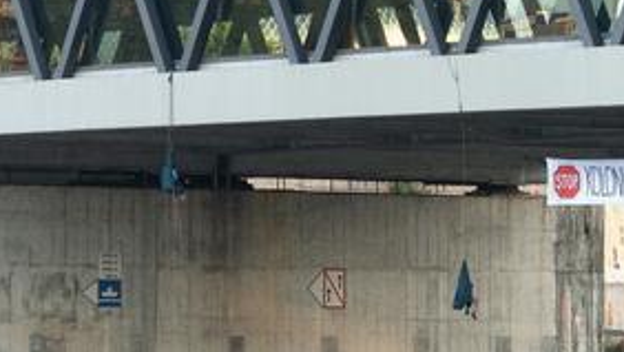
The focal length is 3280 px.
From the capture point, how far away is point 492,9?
66.6 meters

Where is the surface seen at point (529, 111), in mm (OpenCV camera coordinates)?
(4328, -1274, 65200)

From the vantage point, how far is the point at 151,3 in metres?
72.9

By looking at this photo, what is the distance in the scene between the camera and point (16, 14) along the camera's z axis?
7563cm

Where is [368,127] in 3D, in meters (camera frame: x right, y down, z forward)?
(1.22, -1.05, 70.88)

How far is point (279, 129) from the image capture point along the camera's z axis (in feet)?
238

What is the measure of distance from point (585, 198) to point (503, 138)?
4.12 metres

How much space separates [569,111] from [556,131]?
864cm

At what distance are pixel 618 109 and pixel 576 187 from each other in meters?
9.29

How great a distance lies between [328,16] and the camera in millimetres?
68585

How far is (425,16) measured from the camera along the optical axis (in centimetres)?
6650

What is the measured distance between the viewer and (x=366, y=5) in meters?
69.1

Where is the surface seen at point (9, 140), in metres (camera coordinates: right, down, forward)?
(-7.21, -0.85, 78.14)

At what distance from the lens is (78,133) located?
2977 inches

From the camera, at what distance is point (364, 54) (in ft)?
224
